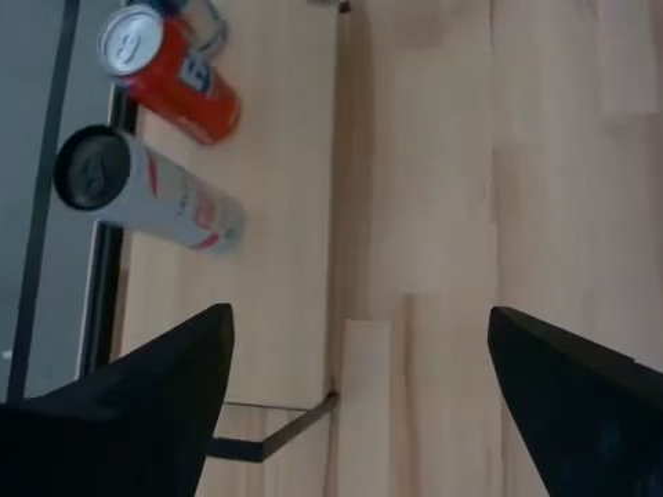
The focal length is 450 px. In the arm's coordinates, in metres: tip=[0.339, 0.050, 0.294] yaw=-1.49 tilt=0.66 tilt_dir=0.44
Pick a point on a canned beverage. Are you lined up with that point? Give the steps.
Canned beverage: pixel (118, 181)
Spot straight below the gripper: (437, 360)
Error right in the picture ≈ -0.170 m
Error up in the picture ≈ 0.101 m
Picture right, in the arm's axes = (cos(yaw), sin(yaw)) = (cos(-1.49), sin(-1.49)) = (0.081, -0.997)
Picture up, in the arm's axes = (-sin(yaw), cos(yaw)) = (0.997, 0.081)
Move = error right × picture right + error up × picture up = -0.170 × (0.081, -0.997) + 0.101 × (0.997, 0.081) = (0.087, 0.178) m
New position = tip + move = (0.339, 0.050) + (0.087, 0.178) = (0.426, 0.228) m
Distance to move = √(0.087² + 0.178²) = 0.198 m
Lined up (within 0.02 m)? 0.198 ≥ 0.02, so no
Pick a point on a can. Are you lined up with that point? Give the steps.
Can: pixel (165, 73)
Spot straight below the gripper: (437, 360)
Error right in the picture ≈ -0.171 m
Error up in the picture ≈ 0.200 m
Picture right, in the arm's axes = (cos(yaw), sin(yaw)) = (cos(-1.49), sin(-1.49)) = (0.081, -0.997)
Picture up, in the arm's axes = (-sin(yaw), cos(yaw)) = (0.997, 0.081)
Move = error right × picture right + error up × picture up = -0.171 × (0.081, -0.997) + 0.200 × (0.997, 0.081) = (0.186, 0.187) m
New position = tip + move = (0.339, 0.050) + (0.186, 0.187) = (0.525, 0.237) m
Distance to move = √(0.186² + 0.187²) = 0.264 m
Lined up (within 0.02 m)? 0.264 ≥ 0.02, so no
